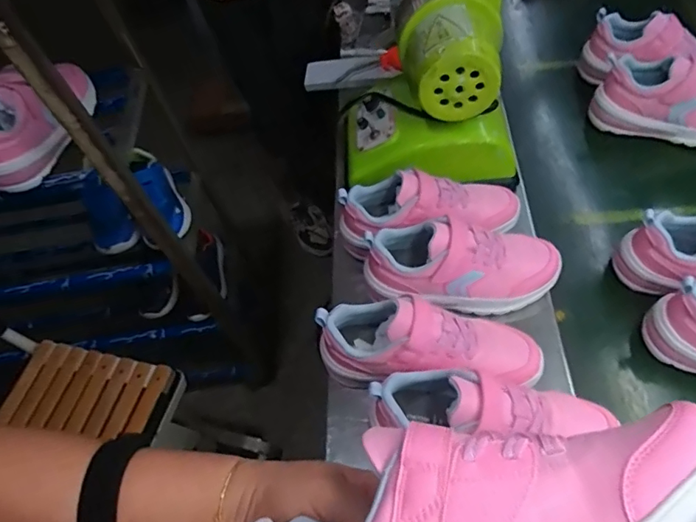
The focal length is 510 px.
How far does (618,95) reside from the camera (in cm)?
72.6

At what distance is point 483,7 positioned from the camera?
59.7cm

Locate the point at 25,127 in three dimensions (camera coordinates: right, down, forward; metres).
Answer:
(-0.426, -0.177, 0.674)

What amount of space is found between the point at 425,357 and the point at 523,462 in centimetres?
26.5

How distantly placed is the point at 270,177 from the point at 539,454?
147.5 cm

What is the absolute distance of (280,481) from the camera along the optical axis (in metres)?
0.30

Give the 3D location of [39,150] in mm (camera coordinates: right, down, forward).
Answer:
(-410, -147, 679)

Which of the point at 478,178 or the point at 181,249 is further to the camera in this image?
the point at 181,249

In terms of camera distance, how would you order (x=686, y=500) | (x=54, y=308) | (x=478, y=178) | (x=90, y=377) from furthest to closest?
1. (x=54, y=308)
2. (x=90, y=377)
3. (x=478, y=178)
4. (x=686, y=500)

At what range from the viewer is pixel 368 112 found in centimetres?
72.5

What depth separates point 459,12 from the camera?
0.61 metres

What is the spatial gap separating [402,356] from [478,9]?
0.41 meters

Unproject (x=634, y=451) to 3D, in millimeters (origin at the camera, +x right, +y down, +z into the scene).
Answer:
(125, 83, 223)

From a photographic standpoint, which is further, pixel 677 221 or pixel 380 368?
pixel 677 221

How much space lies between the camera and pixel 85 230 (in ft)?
3.38

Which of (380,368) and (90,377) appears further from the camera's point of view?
(90,377)

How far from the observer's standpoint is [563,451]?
0.24 m

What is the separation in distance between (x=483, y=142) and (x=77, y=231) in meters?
0.81

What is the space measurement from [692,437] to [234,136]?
1.48m

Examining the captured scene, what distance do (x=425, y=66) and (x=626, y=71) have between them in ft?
1.08

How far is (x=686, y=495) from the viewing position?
20.7cm

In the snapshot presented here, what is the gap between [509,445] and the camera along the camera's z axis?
0.24 metres

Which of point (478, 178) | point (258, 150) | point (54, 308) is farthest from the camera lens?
point (258, 150)
